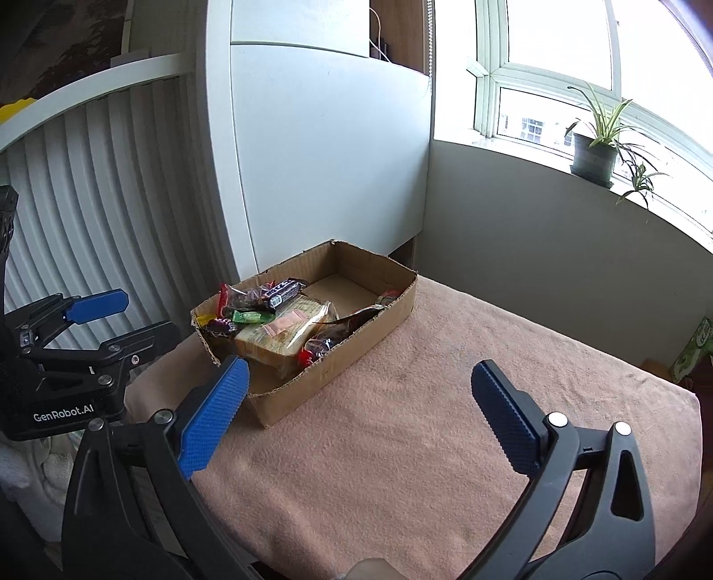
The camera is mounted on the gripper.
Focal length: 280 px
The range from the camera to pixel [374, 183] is 0.613 m.
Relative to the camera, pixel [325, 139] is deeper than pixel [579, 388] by 0.192 m.
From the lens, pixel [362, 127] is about 0.506 m away.
